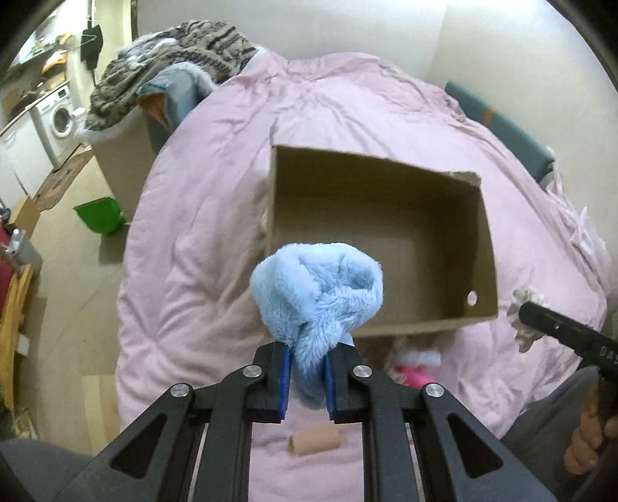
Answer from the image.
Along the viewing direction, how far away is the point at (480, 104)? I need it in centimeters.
85.6cm
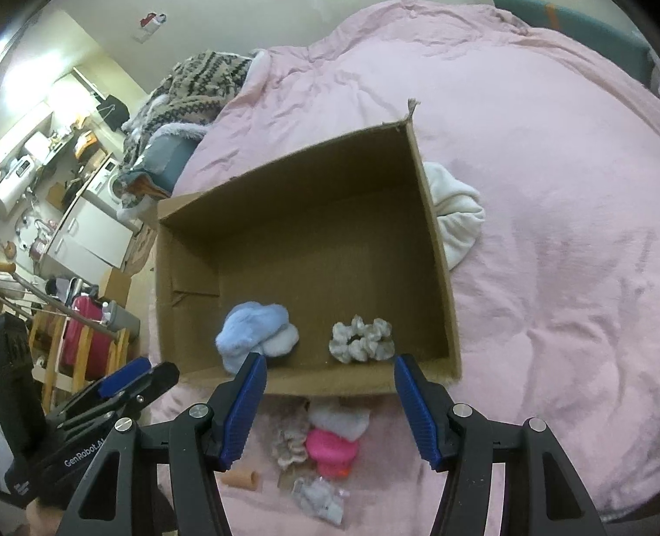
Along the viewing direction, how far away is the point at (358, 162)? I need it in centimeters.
21.8cm
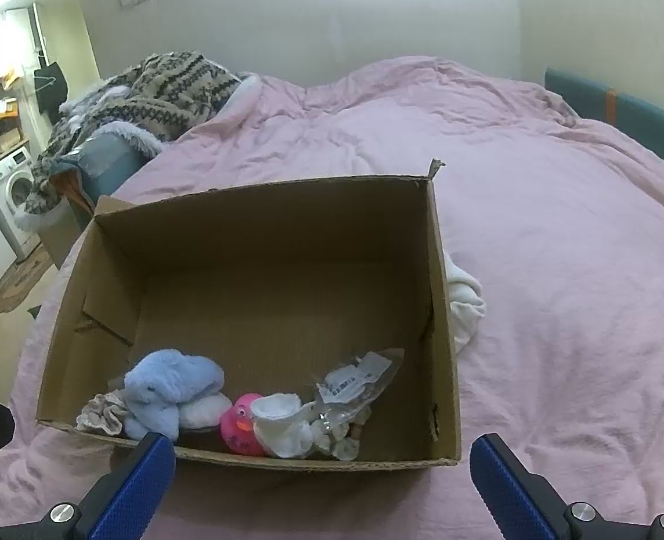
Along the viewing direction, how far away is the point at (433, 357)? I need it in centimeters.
21.8cm
